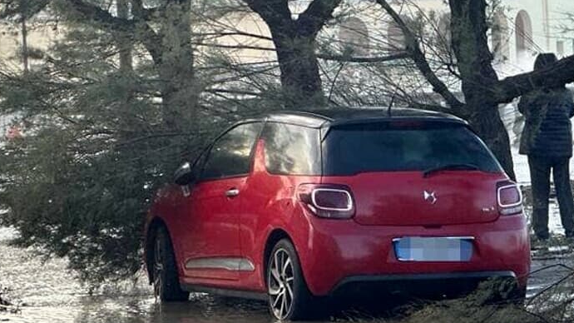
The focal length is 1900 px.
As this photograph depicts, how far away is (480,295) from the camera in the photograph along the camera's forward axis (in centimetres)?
1105

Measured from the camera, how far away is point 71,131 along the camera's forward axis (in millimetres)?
15446

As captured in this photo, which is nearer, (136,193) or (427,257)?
(427,257)

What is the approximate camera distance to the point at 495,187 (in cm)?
1260

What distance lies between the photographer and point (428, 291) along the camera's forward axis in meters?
12.4

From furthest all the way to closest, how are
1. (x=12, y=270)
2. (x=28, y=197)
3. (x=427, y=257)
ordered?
(x=12, y=270) > (x=28, y=197) > (x=427, y=257)

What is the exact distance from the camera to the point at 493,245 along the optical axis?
40.8 ft

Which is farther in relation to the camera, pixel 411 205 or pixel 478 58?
pixel 478 58

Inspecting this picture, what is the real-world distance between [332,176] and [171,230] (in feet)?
7.88

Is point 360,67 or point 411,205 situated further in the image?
point 360,67

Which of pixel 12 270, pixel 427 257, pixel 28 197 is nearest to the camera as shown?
pixel 427 257

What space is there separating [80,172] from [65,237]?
55 centimetres

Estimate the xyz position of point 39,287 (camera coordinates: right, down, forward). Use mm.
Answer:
(-2122, 1081, 16296)

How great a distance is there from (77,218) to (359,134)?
10.8ft

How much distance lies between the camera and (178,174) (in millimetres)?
14318

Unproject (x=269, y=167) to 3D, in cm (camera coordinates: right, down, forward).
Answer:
(-12, 4, 1311)

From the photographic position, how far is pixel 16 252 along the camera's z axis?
2034 cm

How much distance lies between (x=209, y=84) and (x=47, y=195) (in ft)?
5.83

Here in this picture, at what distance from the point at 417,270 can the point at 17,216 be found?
4.39 metres

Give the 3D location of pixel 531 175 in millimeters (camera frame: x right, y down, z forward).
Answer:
(2515, 141, 19526)

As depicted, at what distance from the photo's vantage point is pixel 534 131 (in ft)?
58.2

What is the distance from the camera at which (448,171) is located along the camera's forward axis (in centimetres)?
1254

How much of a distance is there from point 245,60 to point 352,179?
4466mm
